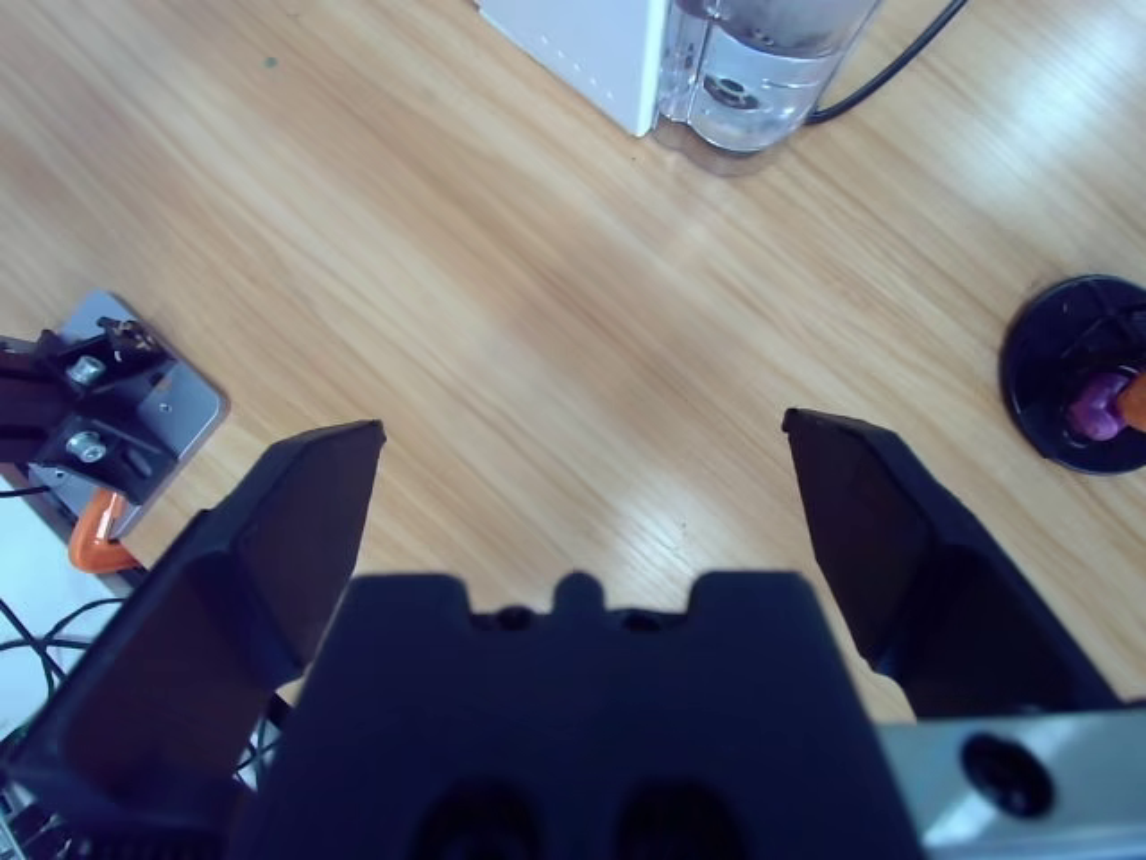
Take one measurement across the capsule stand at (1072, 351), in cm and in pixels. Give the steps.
True size ≈ 10.4 cm
Edges: (1072, 280), (1072, 468)
Size in the image = 468 − 280 = 188 px
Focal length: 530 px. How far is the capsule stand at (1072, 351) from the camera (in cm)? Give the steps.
Distance = focal length × true size / size in the image = 530 × 10.4 / 188 = 29.3 cm
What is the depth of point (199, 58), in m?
0.32
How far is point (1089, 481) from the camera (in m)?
0.29
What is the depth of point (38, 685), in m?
0.31
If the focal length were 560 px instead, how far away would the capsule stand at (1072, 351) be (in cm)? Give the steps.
Distance = focal length × true size / size in the image = 560 × 10.4 / 188 = 31.0 cm
